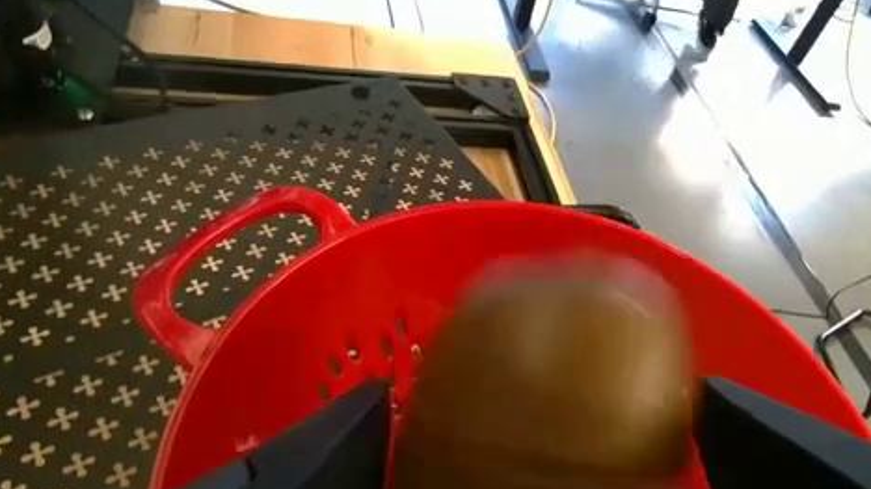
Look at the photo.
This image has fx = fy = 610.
Measured at the fingertips, my distance to the brown oval fruit at pixel (x=544, y=408) is 3 centimetres.
